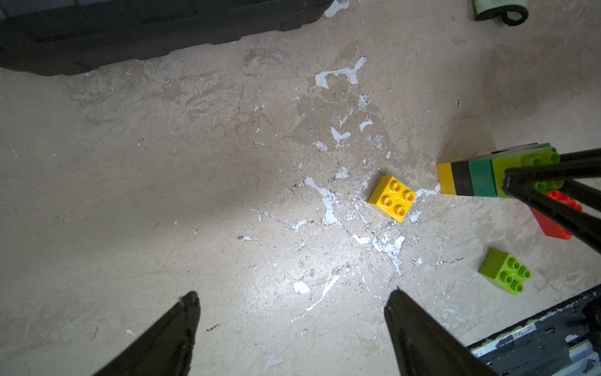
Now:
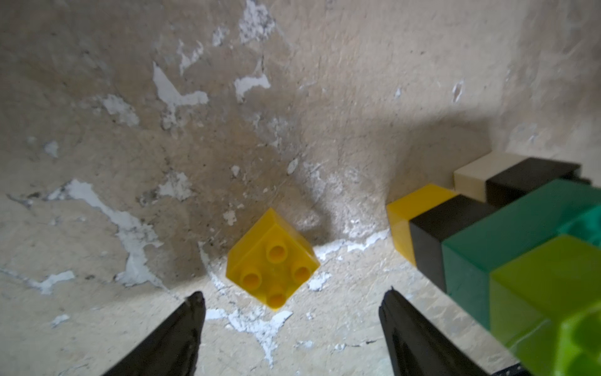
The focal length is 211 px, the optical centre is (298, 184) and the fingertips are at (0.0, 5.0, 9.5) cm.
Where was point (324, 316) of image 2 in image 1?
[424, 239]
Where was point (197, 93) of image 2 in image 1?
[346, 133]
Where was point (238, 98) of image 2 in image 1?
[361, 131]
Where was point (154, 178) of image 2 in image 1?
[333, 171]
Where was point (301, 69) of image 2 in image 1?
[383, 113]
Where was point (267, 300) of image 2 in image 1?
[397, 213]
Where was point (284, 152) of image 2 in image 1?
[383, 149]
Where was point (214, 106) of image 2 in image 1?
[353, 136]
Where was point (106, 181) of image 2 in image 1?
[317, 175]
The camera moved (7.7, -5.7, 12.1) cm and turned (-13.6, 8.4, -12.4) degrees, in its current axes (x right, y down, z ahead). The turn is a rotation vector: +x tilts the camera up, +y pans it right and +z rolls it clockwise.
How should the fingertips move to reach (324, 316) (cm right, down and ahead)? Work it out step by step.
In image 1: (424, 239)
Lens distortion: small
With the camera's turn undone = (424, 239) rotated by (13.6, -8.4, 12.4) degrees = (373, 206)
Disparity in y = 206 - 316 = -110 px
Pixels from centre = 206 - 184 = 22 px
Depth = (focal length * move down - pixels from centre * move ahead) / disparity = (211 * (-5.7) - 22 * 12.1) / (-110) = (-1202.7 - 266.2) / (-110) = -1468.9 / (-110) = 13.4 cm
Right of the camera ≈ 1.7 cm
Down from the camera ≈ 7.8 cm
Offset = (right, down, depth) - fingertips = (1.7, 7.8, 13.4) - (0.0, 5.0, 9.5) = (1.7, 2.8, 3.9) cm
Would the fingertips close on that exact spot? no
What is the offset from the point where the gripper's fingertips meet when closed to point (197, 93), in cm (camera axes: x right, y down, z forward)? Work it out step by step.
In image 1: (346, 133)
Lens distortion: small
With the camera's turn undone = (346, 133) rotated by (13.6, -8.4, 12.4) degrees = (333, 88)
Disparity in x = 333 - 197 = 136 px
Pixels from centre = 333 - 298 = 35 px
Depth = (focal length * move right - pixels from centre * move ahead) / disparity = (211 * 7.7 - 35 * 12.1) / 136 = (1624.7 - 423.5) / 136 = 1201.2 / 136 = 8.8 cm
Right of the camera ≈ -4.2 cm
Down from the camera ≈ -3.6 cm
Offset = (right, down, depth) - fingertips = (-4.2, -3.6, 8.8) - (0.0, 5.0, 9.5) = (-4.2, -8.6, -0.7) cm
Would the fingertips close on that exact spot? no
